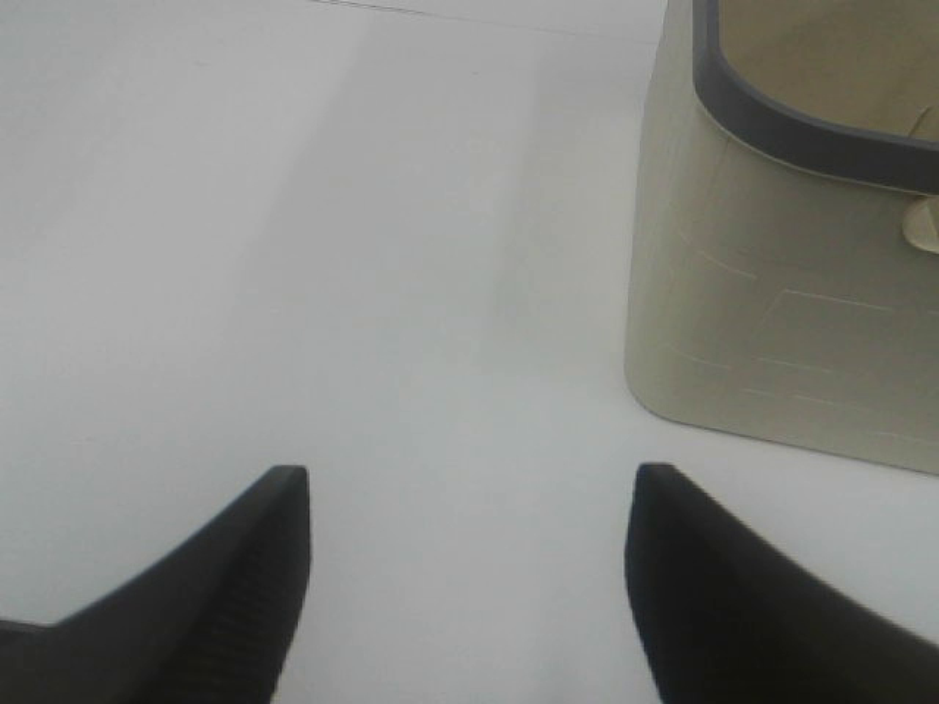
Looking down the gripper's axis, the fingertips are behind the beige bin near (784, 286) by 0.18 meters.
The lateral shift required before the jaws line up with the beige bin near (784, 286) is 0.13 meters right.
